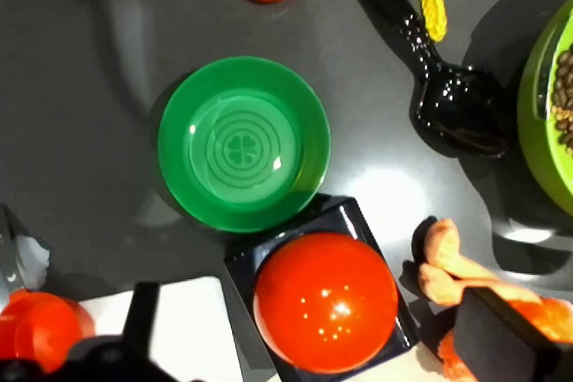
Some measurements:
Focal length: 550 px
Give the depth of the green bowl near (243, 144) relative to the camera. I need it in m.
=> Around 0.423m.
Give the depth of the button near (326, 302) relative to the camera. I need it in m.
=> Around 0.326m.
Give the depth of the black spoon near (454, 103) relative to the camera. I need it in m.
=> Around 0.395m.
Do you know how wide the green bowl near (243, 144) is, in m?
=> It measures about 0.121m.
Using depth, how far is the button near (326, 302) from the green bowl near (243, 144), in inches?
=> Estimated: 6.0in.
